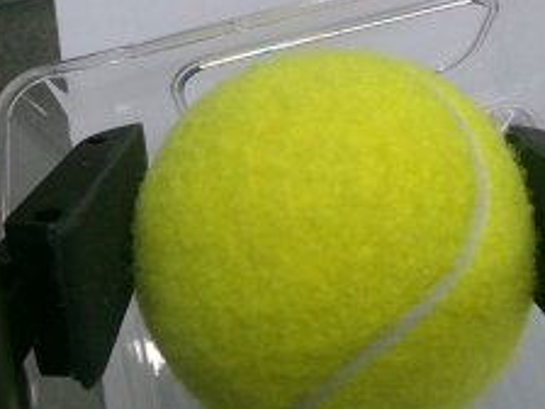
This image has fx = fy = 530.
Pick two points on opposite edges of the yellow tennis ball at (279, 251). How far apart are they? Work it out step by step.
Real span ≈ 6.9 cm
Endpoints: (135, 251), (534, 251)
Apparent span = 534 − 135 = 399 px
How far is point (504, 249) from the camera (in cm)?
8.4
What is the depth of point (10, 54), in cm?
109.6
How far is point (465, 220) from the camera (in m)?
0.08
